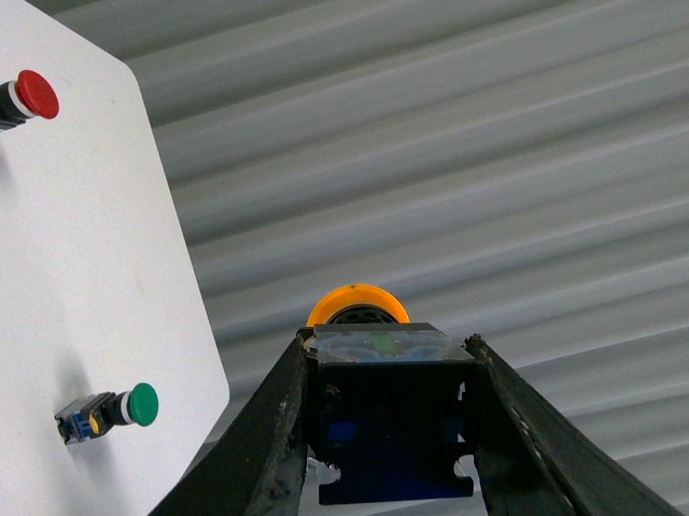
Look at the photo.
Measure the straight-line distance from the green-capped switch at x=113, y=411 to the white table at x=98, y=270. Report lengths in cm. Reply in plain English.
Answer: The distance separating the green-capped switch at x=113, y=411 and the white table at x=98, y=270 is roughly 18.4cm.
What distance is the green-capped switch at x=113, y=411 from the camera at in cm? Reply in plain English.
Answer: From the lens, the green-capped switch at x=113, y=411 is about 36.4cm away.
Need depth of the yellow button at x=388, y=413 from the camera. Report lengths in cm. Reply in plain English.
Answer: Along the camera's viewing axis, the yellow button at x=388, y=413 is 8.4cm out.
